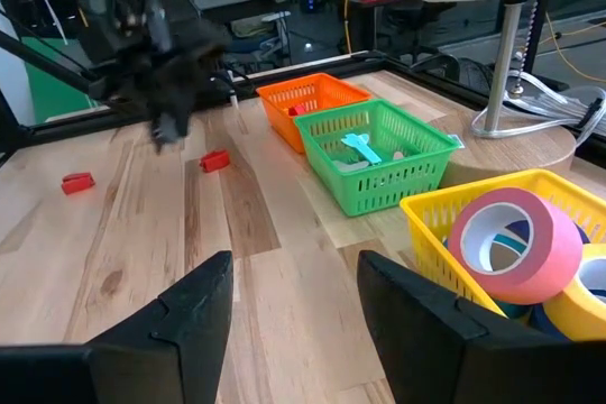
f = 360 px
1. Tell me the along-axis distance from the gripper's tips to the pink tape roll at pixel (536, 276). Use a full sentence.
Measured along the approach axis, the fingertips are short of the pink tape roll at pixel (536, 276) by 5.7 cm.
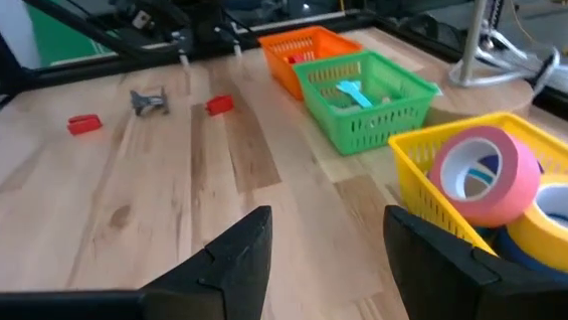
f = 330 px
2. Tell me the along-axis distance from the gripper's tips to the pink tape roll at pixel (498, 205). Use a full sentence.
Measured along the approach axis, the fingertips are short of the pink tape roll at pixel (498, 205) by 6.8 cm.
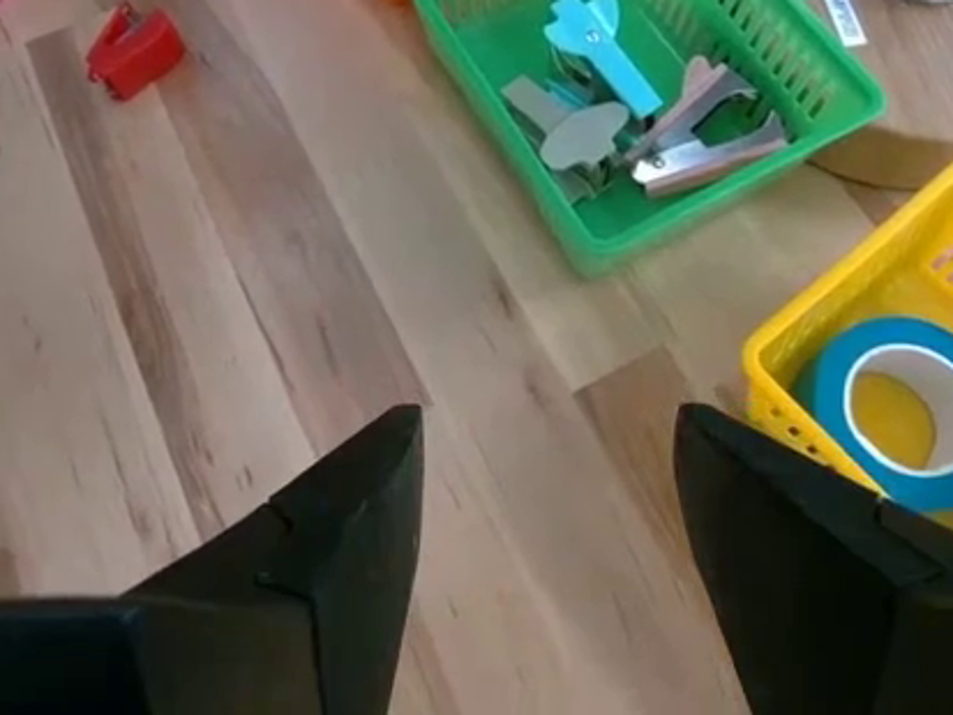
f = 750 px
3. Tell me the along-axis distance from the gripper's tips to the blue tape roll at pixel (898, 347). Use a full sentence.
Measured along the approach axis, the fingertips are short of the blue tape roll at pixel (898, 347) by 12.3 cm.
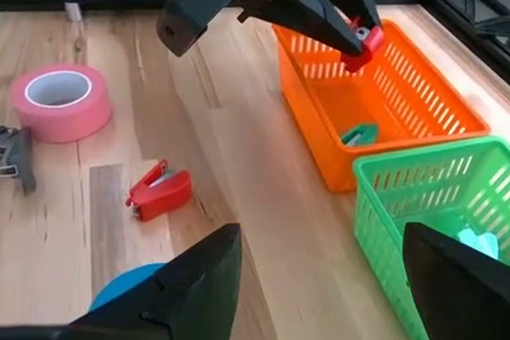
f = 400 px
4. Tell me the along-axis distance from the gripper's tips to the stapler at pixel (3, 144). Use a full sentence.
Measured along the approach axis, the fingertips are short of the stapler at pixel (3, 144) by 14.1 cm.
